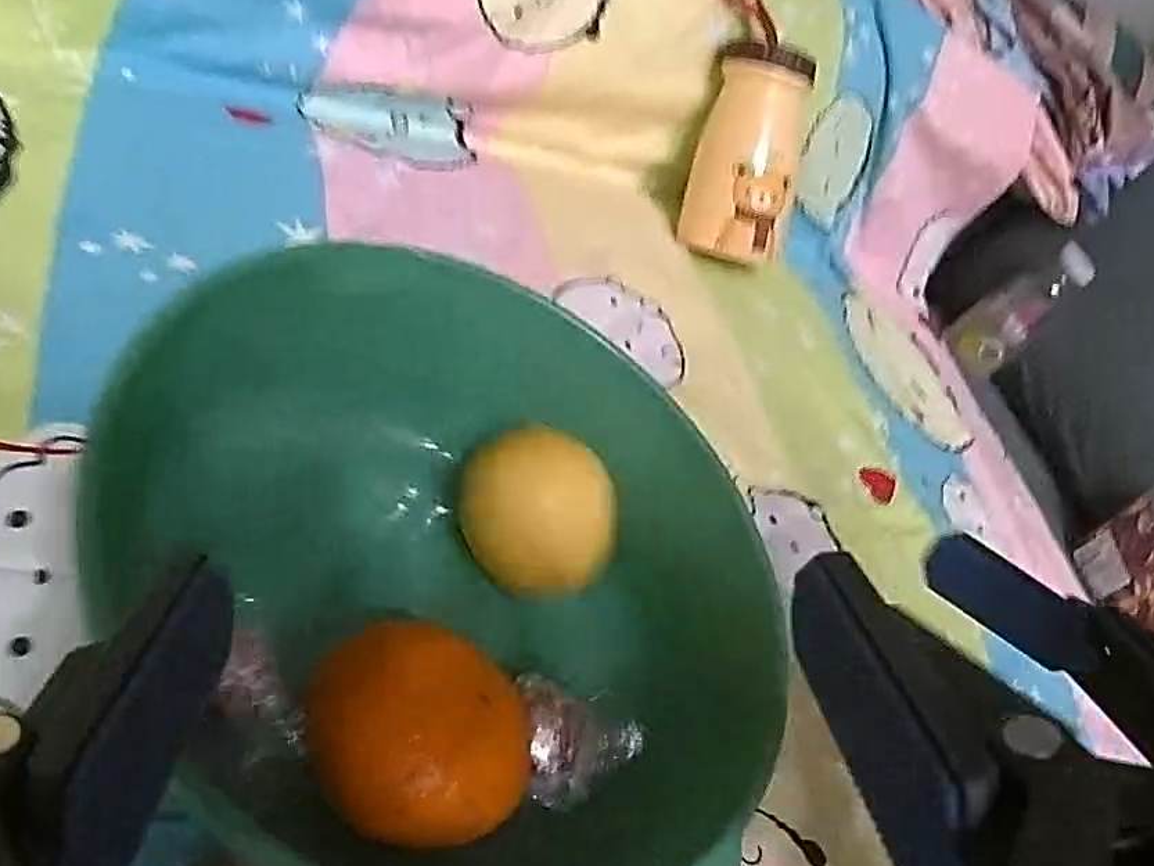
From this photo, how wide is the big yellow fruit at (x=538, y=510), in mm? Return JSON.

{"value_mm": 53}

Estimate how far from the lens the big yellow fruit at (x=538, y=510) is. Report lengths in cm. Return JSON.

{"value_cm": 27.3}

